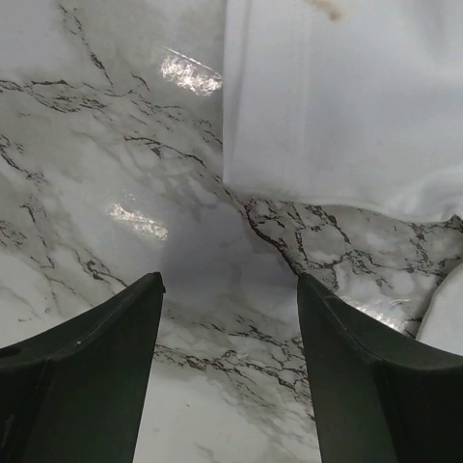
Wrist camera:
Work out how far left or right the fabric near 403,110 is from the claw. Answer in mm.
62mm right
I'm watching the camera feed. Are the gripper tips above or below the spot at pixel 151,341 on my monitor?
above
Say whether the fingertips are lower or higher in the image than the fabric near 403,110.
lower
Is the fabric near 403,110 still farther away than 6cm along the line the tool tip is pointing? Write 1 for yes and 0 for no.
0
